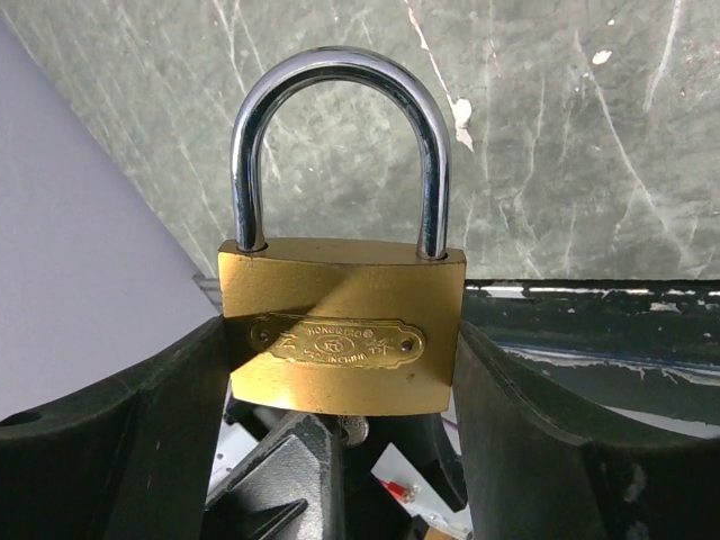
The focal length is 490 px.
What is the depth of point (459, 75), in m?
0.268
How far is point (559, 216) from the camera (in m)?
0.291
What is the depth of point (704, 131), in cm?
21.6
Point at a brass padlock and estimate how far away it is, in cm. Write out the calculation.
Position in the image: (343, 306)
Edge pixels: (326, 413), (364, 51)
Size in the image = sqrt((364 - 326)^2 + (413 - 51)^2) = 364 px
Real size: about 9.9 cm
Distance = focal length * real size / size in the image = 490 * 9.9 / 364 = 13.3 cm
